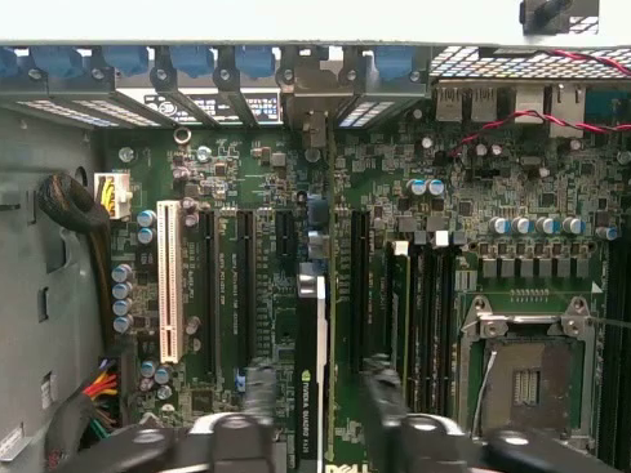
Determine the distance from the point at 52,318 to the motherboard at 400,246. Answer in millimetres. -> 169
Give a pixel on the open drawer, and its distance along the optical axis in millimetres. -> open drawer not found
Locate the gpu and estimate the distance from the camera (millimetres). -> 310,382, 214 mm
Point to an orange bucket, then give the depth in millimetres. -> can't see any orange bucket
how much further back is the point at 377,303 compared to the point at 54,366
Answer in millimetres. -> 57
what depth is the point at 87,117 at
Answer in millimetres. -> 222
